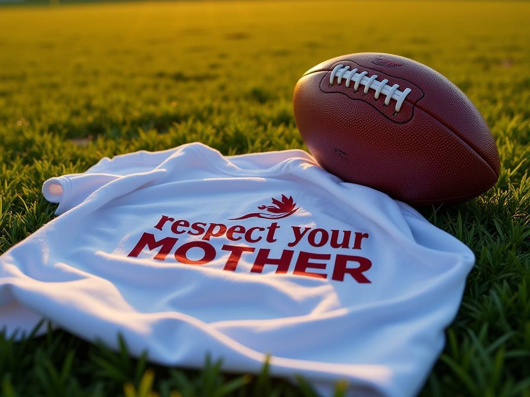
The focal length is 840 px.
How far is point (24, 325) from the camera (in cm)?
105.3
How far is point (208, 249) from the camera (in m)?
1.085
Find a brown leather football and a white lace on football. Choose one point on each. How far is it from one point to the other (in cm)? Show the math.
Brown leather football: pixel (396, 129), depth ≈ 110.6 cm
White lace on football: pixel (370, 85), depth ≈ 111.4 cm
Difference in the image plane ≈ 6.7 cm
Depth difference = 111.4 − 110.6 = 0.8 cm
Total distance = √(difference in the image plane² + depth difference²) = √(6.7² + 0.8²) = 6.7 cm
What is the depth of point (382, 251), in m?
1.078
